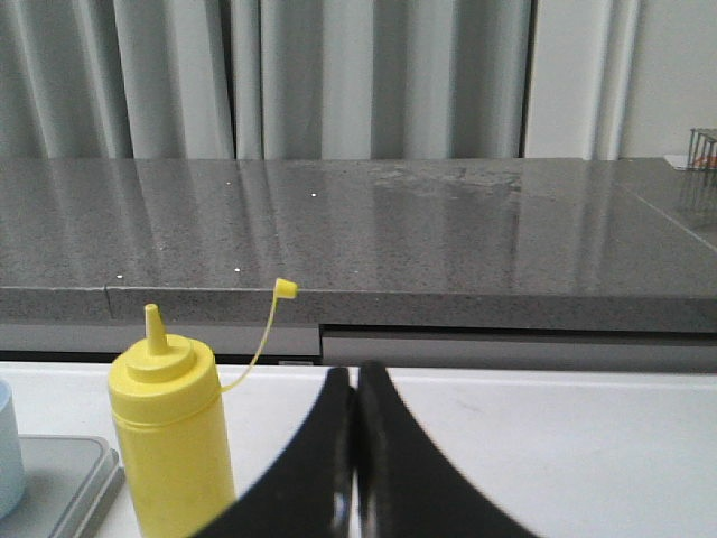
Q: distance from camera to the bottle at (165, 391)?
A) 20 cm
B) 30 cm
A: B)
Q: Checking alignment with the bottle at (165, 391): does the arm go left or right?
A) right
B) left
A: B)
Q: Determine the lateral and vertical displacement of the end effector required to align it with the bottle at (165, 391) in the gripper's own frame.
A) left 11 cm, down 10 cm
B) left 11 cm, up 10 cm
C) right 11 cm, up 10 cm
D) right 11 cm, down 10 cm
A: A)
